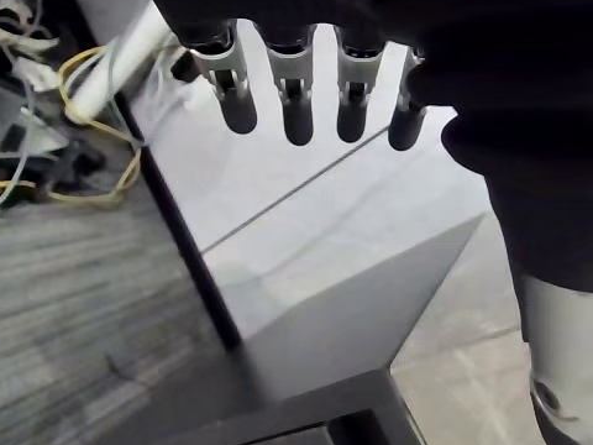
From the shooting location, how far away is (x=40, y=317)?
64.8 centimetres

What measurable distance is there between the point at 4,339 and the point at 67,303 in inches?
4.05

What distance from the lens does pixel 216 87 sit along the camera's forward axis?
0.142 meters

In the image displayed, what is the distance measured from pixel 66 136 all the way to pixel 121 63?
18.5cm

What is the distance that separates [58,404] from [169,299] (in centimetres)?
27.1

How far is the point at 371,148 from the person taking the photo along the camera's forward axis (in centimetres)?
63.4

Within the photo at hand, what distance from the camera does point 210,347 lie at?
0.863 metres

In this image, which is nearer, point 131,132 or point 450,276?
point 450,276

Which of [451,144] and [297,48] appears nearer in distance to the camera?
[451,144]

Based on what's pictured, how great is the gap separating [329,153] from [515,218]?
2.067 ft

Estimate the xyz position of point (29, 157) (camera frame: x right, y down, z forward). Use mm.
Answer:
(-477, -117, 702)

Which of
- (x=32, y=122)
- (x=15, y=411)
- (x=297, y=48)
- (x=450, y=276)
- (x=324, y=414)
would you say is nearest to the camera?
(x=297, y=48)

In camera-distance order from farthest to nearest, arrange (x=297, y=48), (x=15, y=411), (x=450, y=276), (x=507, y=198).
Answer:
(x=15, y=411) → (x=450, y=276) → (x=297, y=48) → (x=507, y=198)

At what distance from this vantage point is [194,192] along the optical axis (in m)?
0.859

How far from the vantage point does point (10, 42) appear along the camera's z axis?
0.784 m

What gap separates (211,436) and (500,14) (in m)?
0.249

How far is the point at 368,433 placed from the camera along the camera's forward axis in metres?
0.169

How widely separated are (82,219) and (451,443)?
2.633 feet

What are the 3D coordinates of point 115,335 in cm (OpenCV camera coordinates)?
(-33.4, 20.9, 72.7)

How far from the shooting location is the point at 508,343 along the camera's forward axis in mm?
130

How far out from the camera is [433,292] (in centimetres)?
23.6

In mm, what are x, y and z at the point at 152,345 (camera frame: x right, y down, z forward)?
(-283, 242, 769)

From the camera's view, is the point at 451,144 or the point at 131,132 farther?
the point at 131,132
